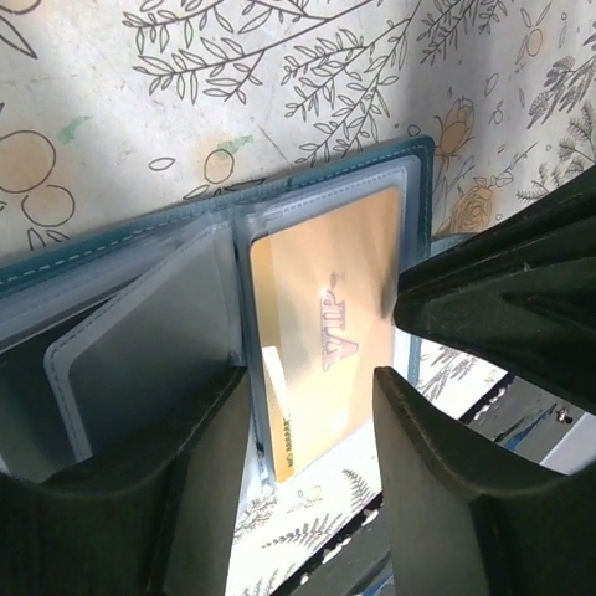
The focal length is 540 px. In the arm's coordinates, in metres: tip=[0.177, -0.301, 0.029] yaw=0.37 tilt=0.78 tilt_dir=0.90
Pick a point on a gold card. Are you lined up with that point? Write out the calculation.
Gold card: at (325, 261)
Going straight down, the gripper lands at: (288, 354)
Gap right in the image ≈ 0.014 m
Gap up in the image ≈ 0.026 m
Image right, in the arm's axes = (cos(yaw), sin(yaw)) = (cos(0.37), sin(0.37)) = (0.932, 0.362)
Image up, in the arm's axes = (-sin(yaw), cos(yaw)) = (-0.362, 0.932)
Move = gap right · image right + gap up · image up = 0.014 · (0.932, 0.362) + 0.026 · (-0.362, 0.932) = (0.004, 0.029) m
Target = tip + move = (0.177, -0.301) + (0.004, 0.029) = (0.181, -0.272) m
Length of the move = √(0.004² + 0.029²) = 0.029 m
Lined up (within 0.02 m)? 0.029 ≥ 0.02, so no
